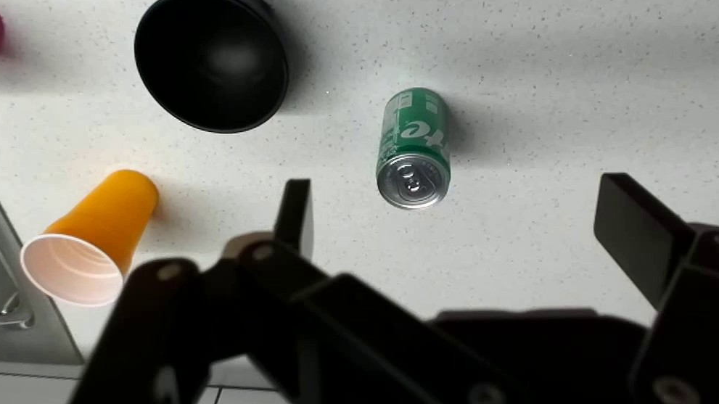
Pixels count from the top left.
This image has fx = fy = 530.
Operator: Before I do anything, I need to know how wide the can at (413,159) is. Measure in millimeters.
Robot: 52mm.
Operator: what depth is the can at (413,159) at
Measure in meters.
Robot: 0.387m.
